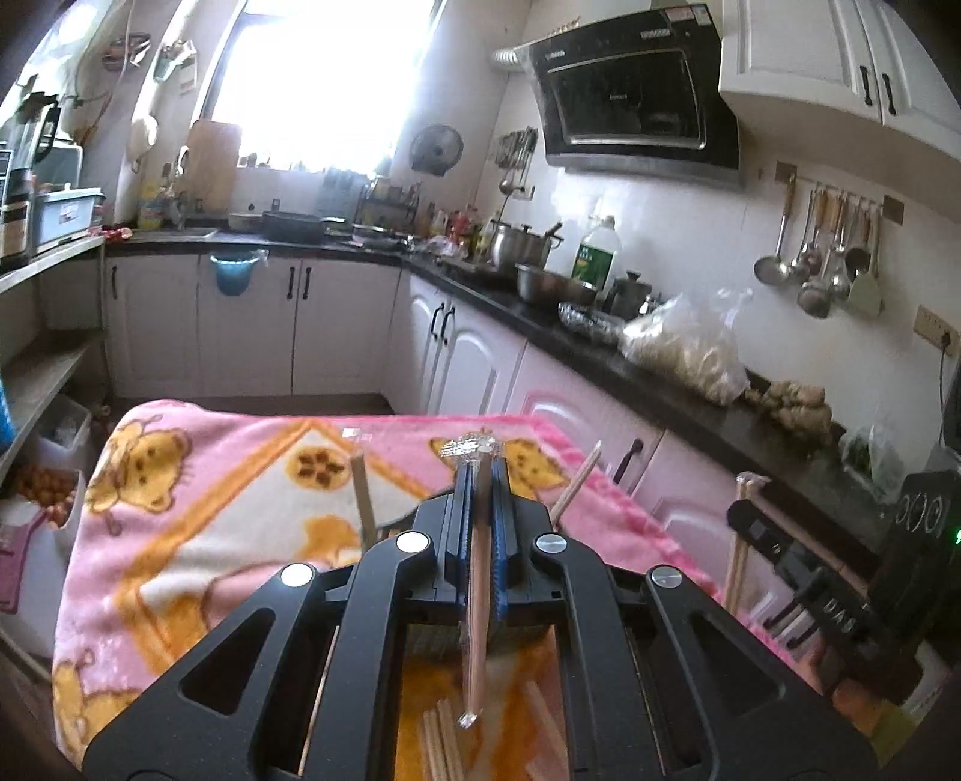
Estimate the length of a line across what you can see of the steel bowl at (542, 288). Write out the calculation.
True size ≈ 22.3 cm
Edges: (517, 279), (592, 304)
Apparent size = √((592 − 517)² + (304 − 279)²) = 79 px
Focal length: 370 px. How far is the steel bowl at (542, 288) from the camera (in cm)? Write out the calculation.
Depth = focal length × true size ÷ apparent size = 370 × 22.3 ÷ 79 = 104.4 cm
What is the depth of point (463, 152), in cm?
181.4
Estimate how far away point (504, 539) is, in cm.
7.8
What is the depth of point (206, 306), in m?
1.075
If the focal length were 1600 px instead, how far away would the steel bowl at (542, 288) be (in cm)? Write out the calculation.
Depth = focal length × true size ÷ apparent size = 1600 × 22.3 ÷ 79 = 451.6 cm
